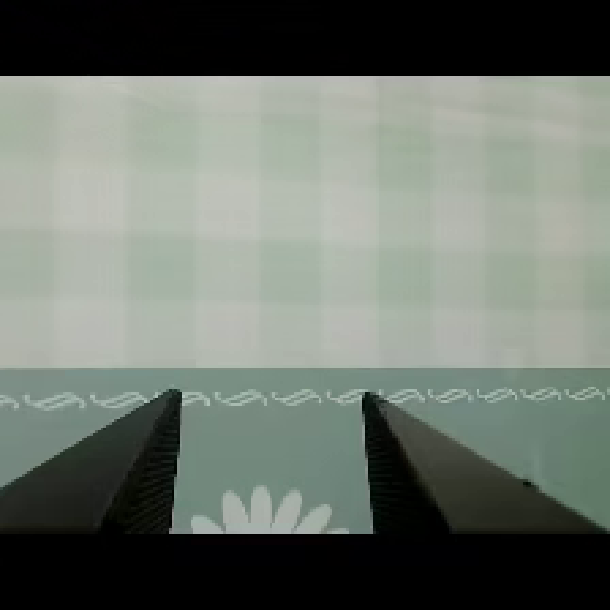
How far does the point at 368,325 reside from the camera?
0.408m

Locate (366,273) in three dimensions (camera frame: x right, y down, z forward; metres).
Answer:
(0.051, -0.026, 0.409)

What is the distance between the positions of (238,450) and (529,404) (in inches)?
7.85

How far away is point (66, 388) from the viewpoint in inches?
14.06

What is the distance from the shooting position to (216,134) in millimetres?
389

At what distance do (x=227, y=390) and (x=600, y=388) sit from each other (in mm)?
262

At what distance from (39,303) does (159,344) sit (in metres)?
0.068

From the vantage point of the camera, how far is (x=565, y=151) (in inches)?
17.95

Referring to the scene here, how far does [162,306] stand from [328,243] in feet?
0.356

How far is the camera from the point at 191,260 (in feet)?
1.246

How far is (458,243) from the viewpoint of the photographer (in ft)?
1.405

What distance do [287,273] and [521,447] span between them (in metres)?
0.196

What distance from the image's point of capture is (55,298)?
14.12 inches

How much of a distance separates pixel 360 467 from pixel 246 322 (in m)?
0.113

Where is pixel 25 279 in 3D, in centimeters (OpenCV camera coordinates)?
(-14.0, -2.0, 35.5)

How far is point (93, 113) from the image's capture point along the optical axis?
0.371m

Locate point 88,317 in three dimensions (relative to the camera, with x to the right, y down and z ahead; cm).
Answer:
(-10.8, 0.1, 36.3)

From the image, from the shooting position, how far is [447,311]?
423 millimetres
